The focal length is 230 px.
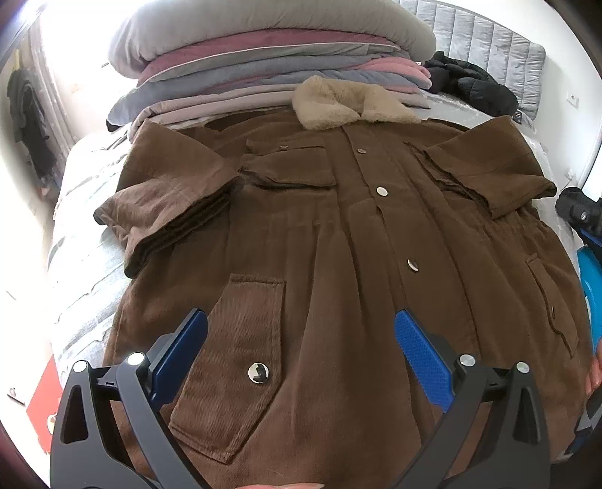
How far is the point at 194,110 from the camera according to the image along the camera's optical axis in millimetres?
416

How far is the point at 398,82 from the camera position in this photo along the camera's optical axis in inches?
18.79

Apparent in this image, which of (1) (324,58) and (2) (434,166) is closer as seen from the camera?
(2) (434,166)

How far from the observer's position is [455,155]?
11.97 inches

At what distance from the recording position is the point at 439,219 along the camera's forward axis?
23.4cm

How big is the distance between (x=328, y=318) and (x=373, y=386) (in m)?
0.06

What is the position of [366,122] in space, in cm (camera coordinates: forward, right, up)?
(40.6, 13.2, 25.1)

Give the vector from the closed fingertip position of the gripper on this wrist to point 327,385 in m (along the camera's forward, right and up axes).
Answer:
(0.003, 0.018, -0.056)

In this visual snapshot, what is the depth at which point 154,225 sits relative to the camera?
0.630 feet

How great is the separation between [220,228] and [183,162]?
112 millimetres

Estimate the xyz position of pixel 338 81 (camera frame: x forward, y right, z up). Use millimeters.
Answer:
(428, 88, 376)

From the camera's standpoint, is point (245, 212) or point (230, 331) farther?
point (245, 212)

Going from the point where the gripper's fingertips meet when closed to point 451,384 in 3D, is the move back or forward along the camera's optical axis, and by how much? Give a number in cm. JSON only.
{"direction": "back", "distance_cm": 7.5}

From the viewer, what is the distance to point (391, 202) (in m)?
0.26

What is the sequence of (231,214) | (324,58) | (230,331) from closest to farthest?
(230,331) < (231,214) < (324,58)

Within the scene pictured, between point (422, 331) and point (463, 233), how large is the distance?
19.7 centimetres

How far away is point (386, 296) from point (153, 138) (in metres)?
0.35

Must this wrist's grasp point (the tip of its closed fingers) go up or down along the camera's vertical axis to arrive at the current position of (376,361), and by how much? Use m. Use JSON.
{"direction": "down", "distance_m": 0.047}

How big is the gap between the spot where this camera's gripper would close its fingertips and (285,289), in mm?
58

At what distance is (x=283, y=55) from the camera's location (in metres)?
0.40

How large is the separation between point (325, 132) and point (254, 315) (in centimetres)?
34.4

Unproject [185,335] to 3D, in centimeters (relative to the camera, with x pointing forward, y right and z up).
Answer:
(8.4, -4.8, -3.7)

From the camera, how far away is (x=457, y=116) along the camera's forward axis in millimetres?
531

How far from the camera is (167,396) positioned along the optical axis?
6.1cm

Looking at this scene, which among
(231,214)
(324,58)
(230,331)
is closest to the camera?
(230,331)

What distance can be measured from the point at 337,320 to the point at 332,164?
223mm

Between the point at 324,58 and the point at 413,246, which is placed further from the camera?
the point at 324,58
